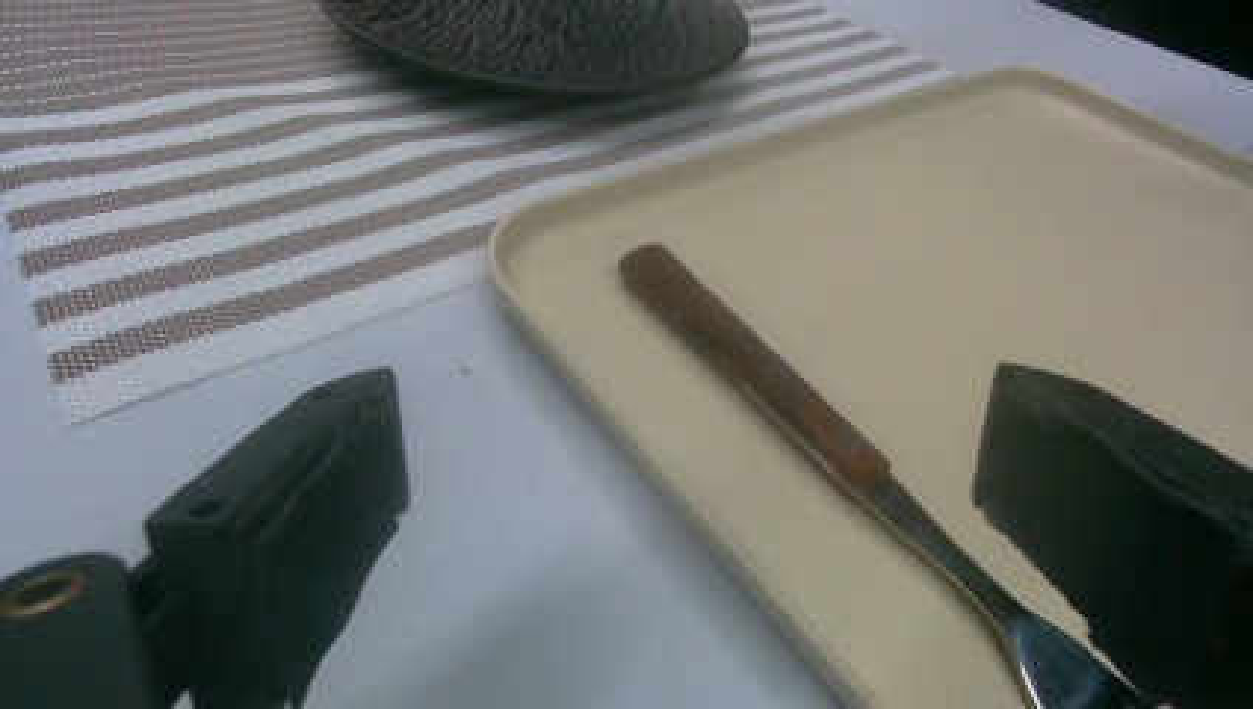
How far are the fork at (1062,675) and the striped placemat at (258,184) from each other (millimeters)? 267 millimeters
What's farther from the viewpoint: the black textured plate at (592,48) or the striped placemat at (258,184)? the black textured plate
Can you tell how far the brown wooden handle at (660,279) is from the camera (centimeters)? 19.6 centimeters
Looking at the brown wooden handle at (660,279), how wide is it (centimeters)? 1.3 centimeters
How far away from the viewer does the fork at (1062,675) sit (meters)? 0.135 meters
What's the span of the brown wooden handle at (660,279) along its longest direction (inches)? 3.8 inches
